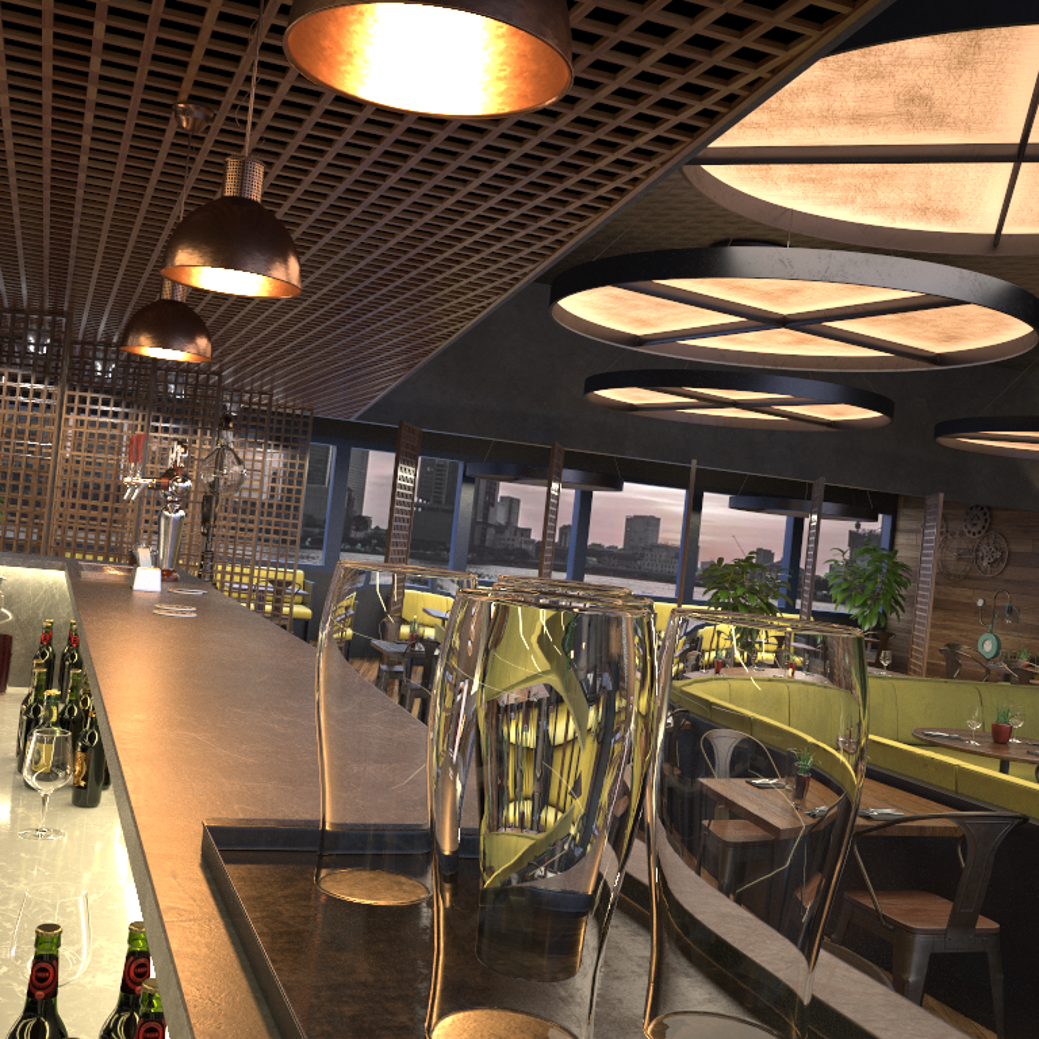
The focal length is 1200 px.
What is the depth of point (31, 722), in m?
2.893
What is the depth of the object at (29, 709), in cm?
306.4
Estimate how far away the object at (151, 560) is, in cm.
389.7
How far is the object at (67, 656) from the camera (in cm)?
409.3
